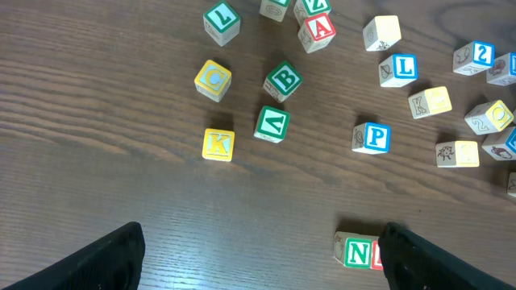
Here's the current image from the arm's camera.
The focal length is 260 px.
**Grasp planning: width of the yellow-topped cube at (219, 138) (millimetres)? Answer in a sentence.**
From the image, the width of the yellow-topped cube at (219, 138) is estimated at 30 millimetres.

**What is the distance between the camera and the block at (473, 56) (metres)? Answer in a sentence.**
Measured from the camera, the block at (473, 56) is 0.320 metres away.

